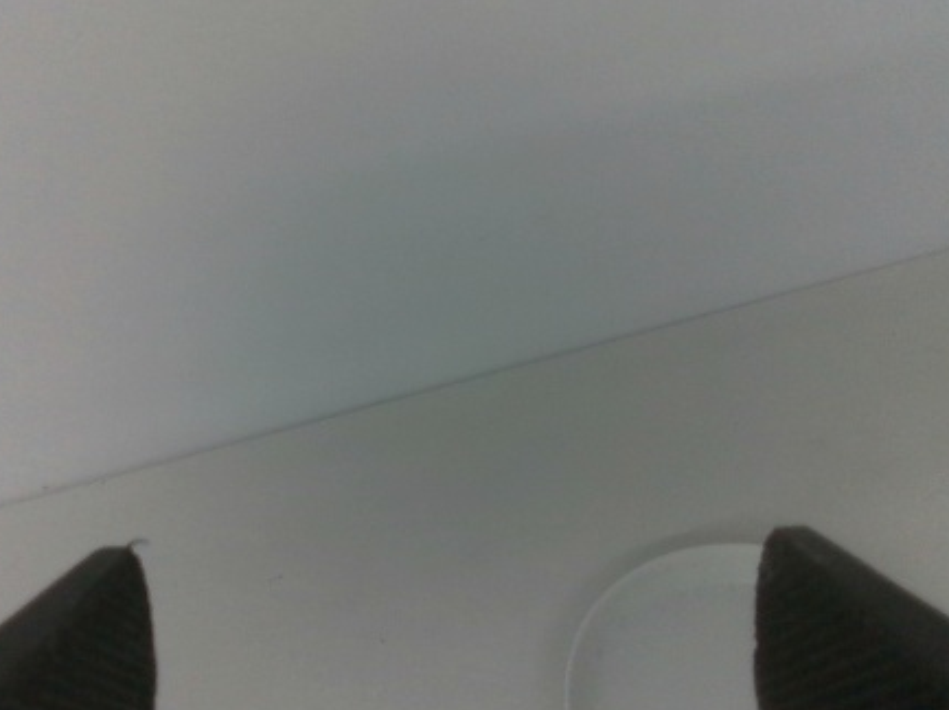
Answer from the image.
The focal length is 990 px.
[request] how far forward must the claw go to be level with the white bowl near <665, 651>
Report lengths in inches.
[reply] 12.1 in
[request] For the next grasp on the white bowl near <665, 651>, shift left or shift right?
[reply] right
